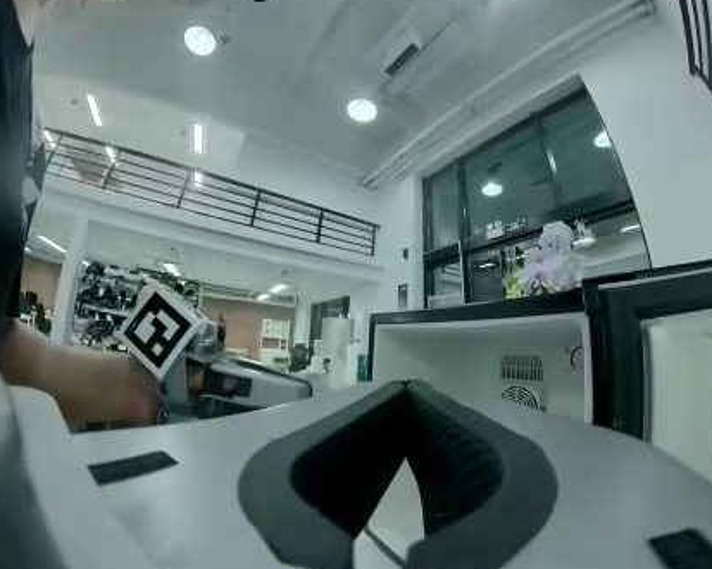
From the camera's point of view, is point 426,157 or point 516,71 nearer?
point 516,71

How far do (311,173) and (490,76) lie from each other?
383.6 cm

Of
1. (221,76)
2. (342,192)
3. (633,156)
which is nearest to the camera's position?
(633,156)

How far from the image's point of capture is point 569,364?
1.135ft

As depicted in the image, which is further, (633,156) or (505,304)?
(633,156)

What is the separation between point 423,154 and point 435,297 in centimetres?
277.9

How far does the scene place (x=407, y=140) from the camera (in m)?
4.665

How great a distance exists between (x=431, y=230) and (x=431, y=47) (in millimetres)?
3113

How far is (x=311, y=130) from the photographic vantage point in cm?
470.6

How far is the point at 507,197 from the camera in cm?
337.1

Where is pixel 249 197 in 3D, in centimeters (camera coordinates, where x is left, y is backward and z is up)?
(190.9, -439.2, 148.2)

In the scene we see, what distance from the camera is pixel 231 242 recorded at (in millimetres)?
4143

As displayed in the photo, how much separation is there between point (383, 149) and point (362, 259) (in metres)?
2.423

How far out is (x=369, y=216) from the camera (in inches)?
221.90

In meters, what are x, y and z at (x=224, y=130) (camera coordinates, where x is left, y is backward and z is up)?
(2.650, -4.450, 2.891)

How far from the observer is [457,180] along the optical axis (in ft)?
13.921

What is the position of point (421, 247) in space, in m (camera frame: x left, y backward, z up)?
(-1.217, -4.732, 0.692)

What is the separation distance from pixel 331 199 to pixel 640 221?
16.797 ft

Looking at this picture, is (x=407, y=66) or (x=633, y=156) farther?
(x=407, y=66)

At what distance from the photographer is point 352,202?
5508mm

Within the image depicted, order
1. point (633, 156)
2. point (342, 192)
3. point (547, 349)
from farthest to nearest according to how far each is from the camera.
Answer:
point (342, 192)
point (633, 156)
point (547, 349)

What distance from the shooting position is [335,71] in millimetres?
3511

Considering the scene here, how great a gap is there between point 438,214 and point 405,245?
867mm
